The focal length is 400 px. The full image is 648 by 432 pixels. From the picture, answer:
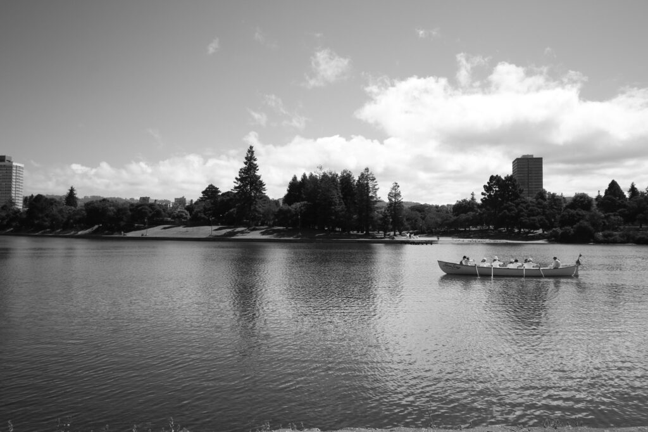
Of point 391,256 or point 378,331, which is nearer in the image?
point 378,331

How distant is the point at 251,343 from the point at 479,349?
11084 millimetres

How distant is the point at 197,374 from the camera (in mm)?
15711

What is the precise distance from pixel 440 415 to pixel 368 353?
6240mm

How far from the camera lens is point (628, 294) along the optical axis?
34.9 meters

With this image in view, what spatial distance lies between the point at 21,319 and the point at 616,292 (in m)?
46.2

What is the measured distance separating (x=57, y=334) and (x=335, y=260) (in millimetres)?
45097

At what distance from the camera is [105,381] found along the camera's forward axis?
48.9ft

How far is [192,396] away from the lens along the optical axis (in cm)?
1369

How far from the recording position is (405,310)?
27.9 m

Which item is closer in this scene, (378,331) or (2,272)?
(378,331)

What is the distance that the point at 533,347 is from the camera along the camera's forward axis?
1945cm

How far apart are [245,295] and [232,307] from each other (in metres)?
4.92

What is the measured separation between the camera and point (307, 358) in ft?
58.5

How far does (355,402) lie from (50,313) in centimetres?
2247

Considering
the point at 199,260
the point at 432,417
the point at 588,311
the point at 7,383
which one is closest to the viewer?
the point at 432,417

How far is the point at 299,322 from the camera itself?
24281 mm

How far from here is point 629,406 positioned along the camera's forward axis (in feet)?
43.1

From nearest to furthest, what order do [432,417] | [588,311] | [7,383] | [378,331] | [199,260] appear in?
[432,417]
[7,383]
[378,331]
[588,311]
[199,260]

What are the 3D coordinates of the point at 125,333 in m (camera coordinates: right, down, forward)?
(-10.59, 6.27, 21.39)

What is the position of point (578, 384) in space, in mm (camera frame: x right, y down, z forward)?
(9568, 6311, 15047)

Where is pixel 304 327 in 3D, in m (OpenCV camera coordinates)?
(-1.14, 6.39, 22.92)

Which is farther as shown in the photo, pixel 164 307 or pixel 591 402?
pixel 164 307
